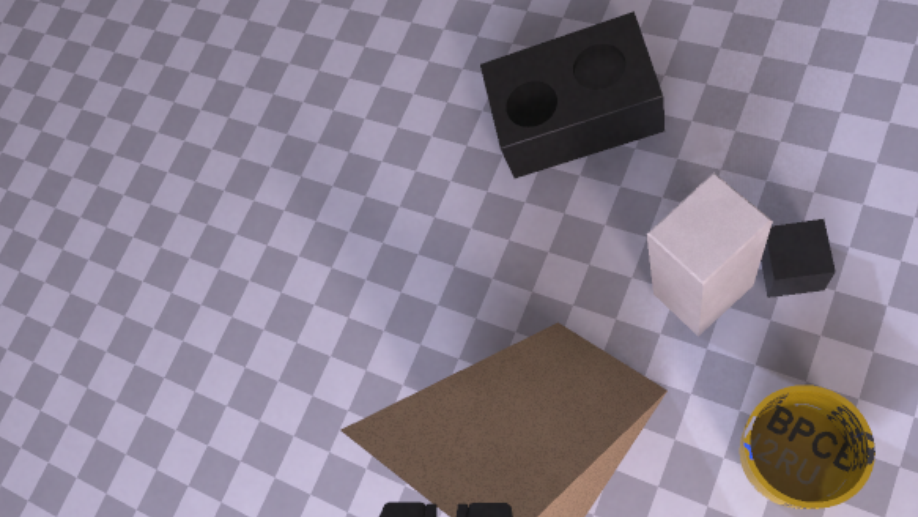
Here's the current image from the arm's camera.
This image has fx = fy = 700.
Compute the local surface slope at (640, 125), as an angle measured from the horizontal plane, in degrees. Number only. 90
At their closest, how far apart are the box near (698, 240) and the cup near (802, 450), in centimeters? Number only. 4.1
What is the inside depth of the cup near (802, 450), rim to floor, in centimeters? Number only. 3.0
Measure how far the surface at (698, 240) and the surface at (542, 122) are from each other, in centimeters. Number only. 14.0
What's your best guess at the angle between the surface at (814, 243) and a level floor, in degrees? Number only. 0
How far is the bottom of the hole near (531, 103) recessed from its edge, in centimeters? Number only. 2.6
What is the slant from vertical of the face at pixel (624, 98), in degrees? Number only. 89
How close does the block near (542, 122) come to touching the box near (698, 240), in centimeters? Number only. 6.5
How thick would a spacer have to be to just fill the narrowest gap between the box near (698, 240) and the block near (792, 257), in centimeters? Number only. 0.5
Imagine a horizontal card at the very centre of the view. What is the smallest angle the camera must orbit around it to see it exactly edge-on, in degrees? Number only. 62
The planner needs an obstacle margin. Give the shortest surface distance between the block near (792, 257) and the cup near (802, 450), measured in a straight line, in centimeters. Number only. 4.7
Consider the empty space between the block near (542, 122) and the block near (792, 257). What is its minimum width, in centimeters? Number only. 7.7
